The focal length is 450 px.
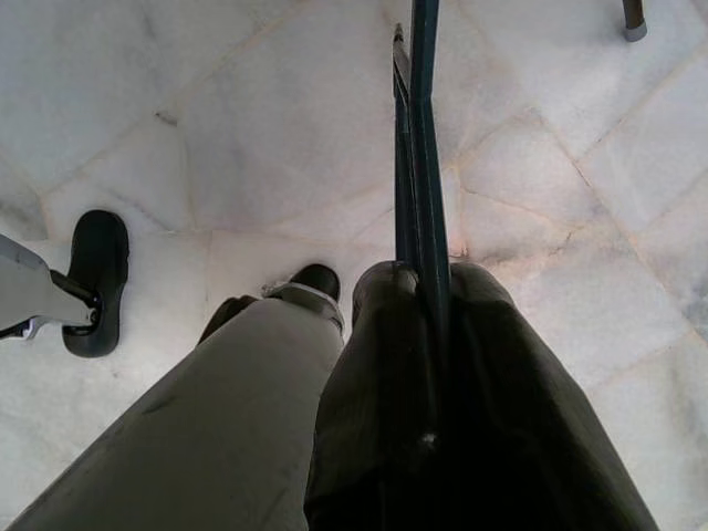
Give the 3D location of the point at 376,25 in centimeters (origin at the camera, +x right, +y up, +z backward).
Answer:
(3.1, 31.0, -59.3)

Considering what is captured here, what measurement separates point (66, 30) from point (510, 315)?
0.70 m

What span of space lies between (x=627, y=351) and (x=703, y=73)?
414 mm

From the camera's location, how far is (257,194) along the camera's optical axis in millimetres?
606

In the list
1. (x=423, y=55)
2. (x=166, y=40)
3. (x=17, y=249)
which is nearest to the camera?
(x=423, y=55)

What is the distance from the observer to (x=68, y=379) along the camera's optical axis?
61.5 cm

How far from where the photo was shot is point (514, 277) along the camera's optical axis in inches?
24.88

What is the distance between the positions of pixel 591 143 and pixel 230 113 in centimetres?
50.4

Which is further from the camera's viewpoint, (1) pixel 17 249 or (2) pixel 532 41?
(2) pixel 532 41

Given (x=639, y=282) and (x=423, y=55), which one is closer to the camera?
(x=423, y=55)

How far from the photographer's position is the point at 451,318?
2.82 inches

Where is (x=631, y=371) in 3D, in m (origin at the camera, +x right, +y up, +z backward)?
(0.413, -0.169, -0.658)

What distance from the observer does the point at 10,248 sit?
1.332 feet

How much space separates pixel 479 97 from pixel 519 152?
93 mm

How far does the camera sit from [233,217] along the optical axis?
1.994 feet

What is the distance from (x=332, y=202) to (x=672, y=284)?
0.52 m

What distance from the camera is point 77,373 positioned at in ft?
2.02

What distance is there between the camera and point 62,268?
1.984 feet

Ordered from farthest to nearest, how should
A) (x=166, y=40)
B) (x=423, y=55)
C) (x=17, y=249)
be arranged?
(x=166, y=40), (x=17, y=249), (x=423, y=55)

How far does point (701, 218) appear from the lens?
2.146 ft

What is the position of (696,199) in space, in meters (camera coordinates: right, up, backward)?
(0.505, 0.085, -0.651)

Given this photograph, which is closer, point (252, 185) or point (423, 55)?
point (423, 55)

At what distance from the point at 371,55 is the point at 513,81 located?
200mm
